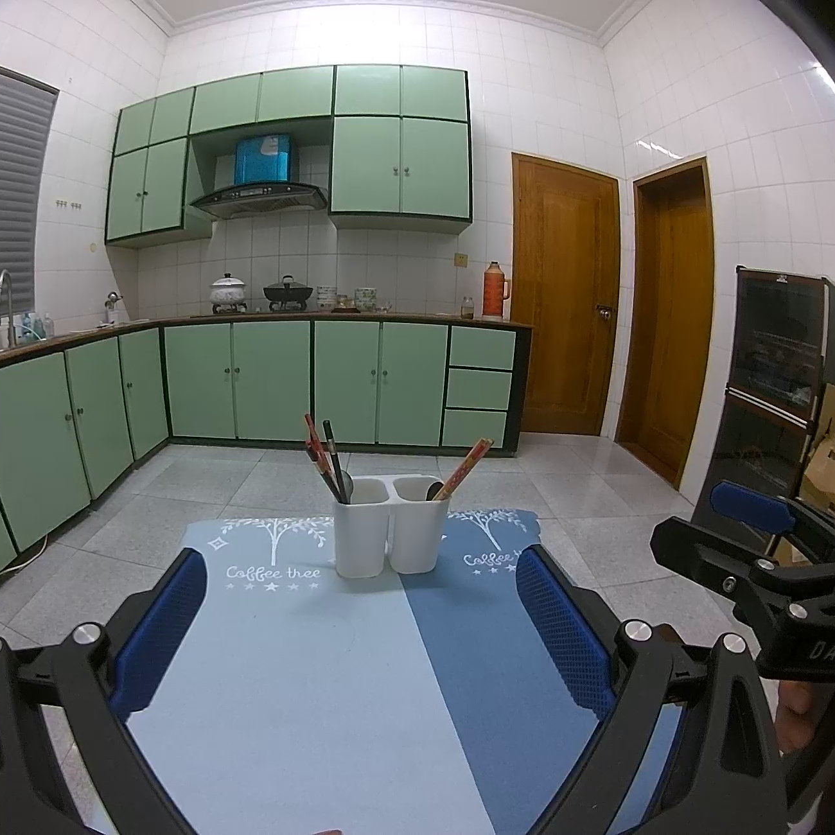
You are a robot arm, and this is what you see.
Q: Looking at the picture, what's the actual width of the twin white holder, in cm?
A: 14.3 centimetres
